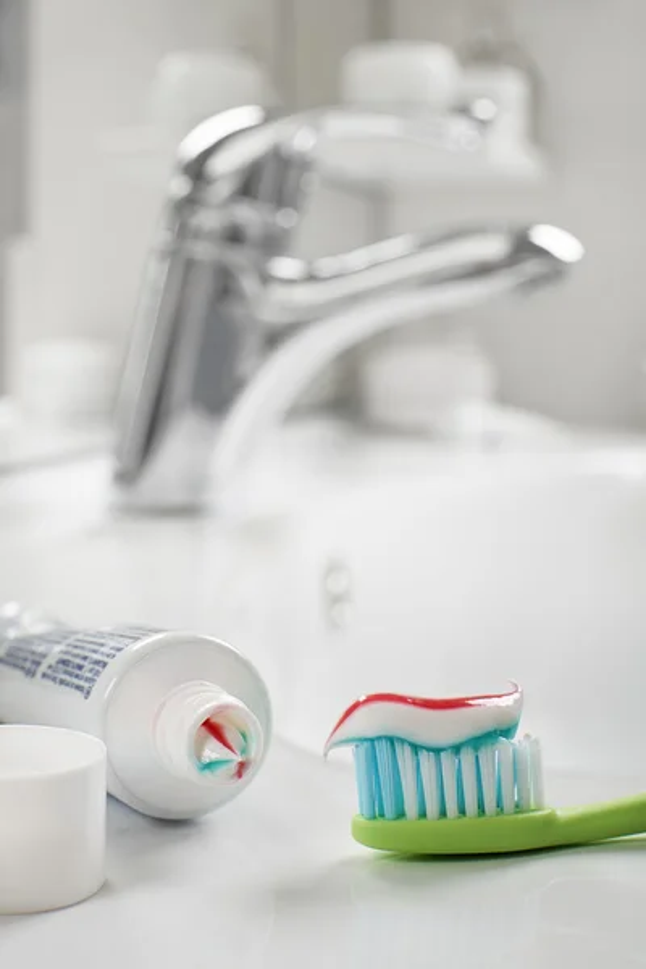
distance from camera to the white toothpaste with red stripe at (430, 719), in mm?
356 millimetres
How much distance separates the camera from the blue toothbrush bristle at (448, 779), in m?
0.352 metres
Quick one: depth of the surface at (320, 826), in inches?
14.9 inches
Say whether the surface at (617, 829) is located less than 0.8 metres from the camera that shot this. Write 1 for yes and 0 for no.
1
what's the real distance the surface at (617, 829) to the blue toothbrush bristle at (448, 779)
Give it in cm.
3.0 centimetres
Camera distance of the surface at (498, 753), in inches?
14.0 inches
